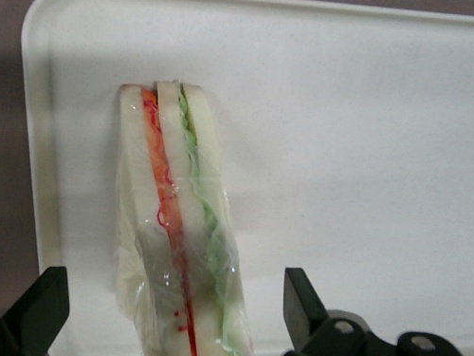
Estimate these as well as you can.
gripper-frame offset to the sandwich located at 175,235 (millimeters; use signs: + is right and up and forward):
(-1, 20, -7)
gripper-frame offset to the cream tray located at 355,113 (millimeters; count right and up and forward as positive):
(111, 66, 88)
